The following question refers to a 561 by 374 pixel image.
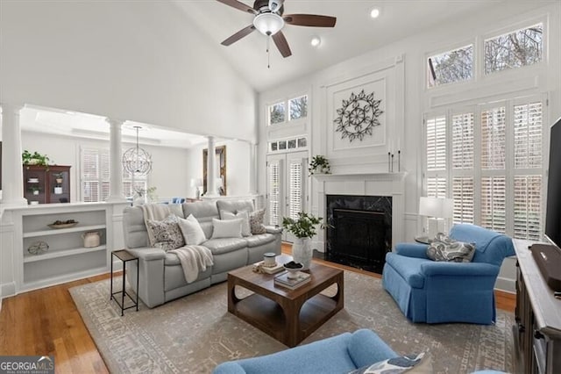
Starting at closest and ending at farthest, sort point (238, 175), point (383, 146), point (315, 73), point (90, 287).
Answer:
1. point (90, 287)
2. point (383, 146)
3. point (315, 73)
4. point (238, 175)

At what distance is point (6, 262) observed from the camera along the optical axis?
332cm

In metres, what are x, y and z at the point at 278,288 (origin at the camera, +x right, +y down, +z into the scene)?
(-0.02, 0.94, 2.46)

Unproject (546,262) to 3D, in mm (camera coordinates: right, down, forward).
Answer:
(1626, 463, 1621)

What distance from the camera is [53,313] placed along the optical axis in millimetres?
2857

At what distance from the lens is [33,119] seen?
18.9 feet

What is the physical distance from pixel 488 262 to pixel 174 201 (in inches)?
284

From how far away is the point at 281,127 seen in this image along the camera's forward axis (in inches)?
245

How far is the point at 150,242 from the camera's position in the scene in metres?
3.48

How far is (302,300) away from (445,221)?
8.95ft

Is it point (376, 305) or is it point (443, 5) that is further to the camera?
point (443, 5)

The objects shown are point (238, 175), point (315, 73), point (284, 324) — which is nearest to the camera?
point (284, 324)

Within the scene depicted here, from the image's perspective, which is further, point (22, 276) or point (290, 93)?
point (290, 93)

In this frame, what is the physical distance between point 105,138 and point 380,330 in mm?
8281

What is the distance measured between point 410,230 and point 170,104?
4.73 m

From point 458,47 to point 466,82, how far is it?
56cm

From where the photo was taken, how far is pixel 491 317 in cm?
254

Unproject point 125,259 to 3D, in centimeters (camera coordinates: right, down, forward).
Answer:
(-166, 78, 285)

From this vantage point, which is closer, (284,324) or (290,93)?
(284,324)

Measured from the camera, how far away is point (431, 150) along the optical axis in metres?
4.00

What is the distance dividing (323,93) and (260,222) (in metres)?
2.88

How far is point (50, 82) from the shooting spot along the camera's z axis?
12.0 feet

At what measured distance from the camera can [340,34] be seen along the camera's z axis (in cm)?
453
